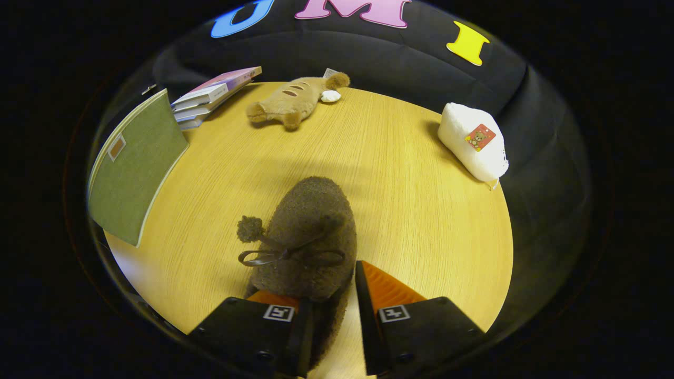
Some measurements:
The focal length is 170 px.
the spot at pixel (281,293) observed depth: 89 mm
the spot at pixel (339,83) depth from viewpoint: 299 mm
closest between the wooden table at (420,210) and the brown fuzzy shoe at (308,237): The brown fuzzy shoe
sensor-to-spot at pixel (398,81) distance: 426 mm
depth of the spot at pixel (358,266): 137 mm
the spot at pixel (415,289) depth from viewpoint: 164 mm
camera depth of the spot at pixel (227,210): 193 mm
the spot at pixel (468,185) distance to camera: 266 mm
